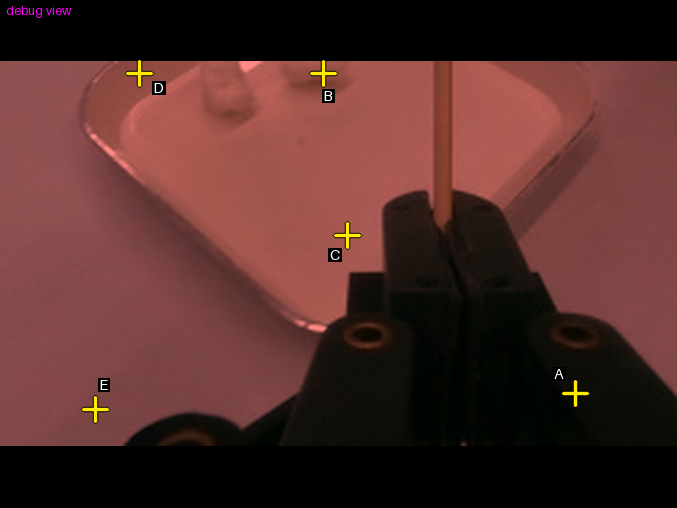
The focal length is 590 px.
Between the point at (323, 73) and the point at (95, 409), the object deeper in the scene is the point at (323, 73).
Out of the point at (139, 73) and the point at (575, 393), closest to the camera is the point at (575, 393).
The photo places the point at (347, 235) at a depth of 20 cm.
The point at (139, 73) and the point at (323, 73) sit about 7 cm from each other.
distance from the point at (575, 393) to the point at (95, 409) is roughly 15 cm
